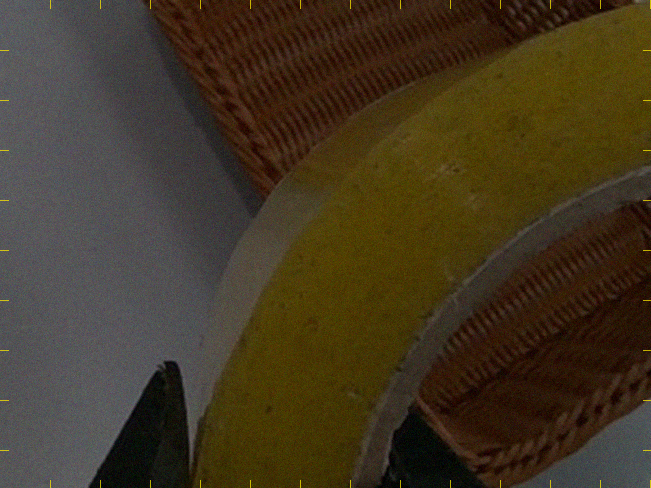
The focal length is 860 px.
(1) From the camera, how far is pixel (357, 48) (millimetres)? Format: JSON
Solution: {"result_mm": 472}
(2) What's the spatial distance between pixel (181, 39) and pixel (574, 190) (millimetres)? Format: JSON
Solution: {"result_mm": 325}
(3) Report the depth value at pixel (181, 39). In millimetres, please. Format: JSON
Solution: {"result_mm": 384}
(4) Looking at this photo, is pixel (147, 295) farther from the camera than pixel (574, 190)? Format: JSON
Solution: {"result": true}
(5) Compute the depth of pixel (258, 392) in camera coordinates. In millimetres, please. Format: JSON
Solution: {"result_mm": 80}
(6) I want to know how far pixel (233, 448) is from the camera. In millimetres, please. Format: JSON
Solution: {"result_mm": 80}
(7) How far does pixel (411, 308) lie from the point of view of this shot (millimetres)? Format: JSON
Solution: {"result_mm": 82}
